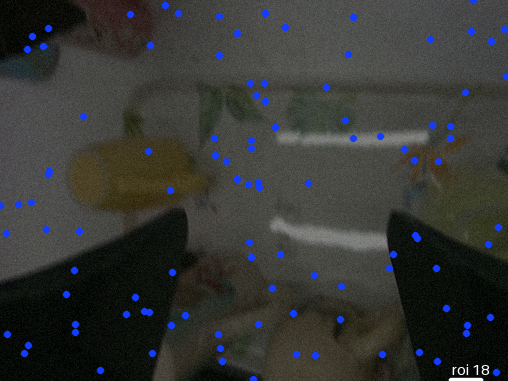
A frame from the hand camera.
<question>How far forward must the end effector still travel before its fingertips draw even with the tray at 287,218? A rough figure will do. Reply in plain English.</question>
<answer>The tray at 287,218: 0.12 m.</answer>
